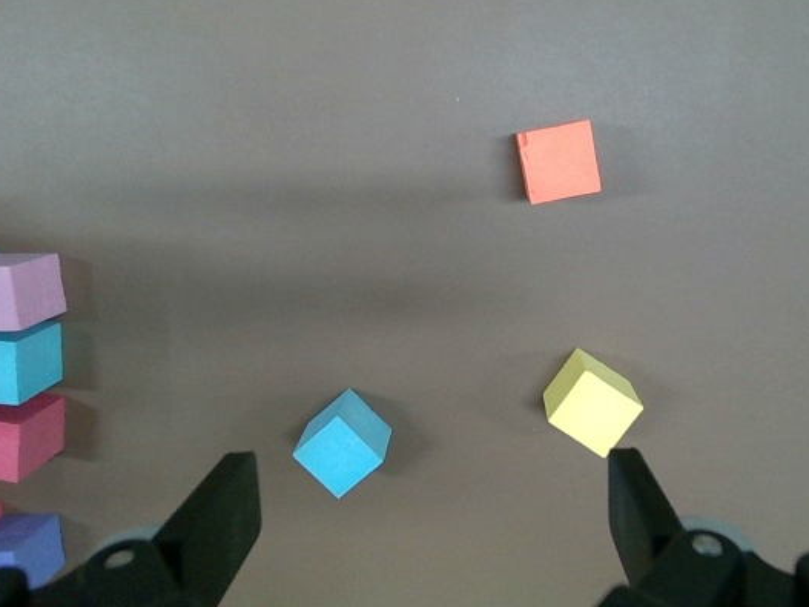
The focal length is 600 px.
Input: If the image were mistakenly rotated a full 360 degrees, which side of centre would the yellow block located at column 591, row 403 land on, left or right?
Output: right
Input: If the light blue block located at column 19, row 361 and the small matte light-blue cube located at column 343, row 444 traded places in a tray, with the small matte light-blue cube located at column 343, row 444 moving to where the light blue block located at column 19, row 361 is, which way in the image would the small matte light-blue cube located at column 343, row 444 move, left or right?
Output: left
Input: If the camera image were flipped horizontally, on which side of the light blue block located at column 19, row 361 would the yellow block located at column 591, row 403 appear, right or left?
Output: left
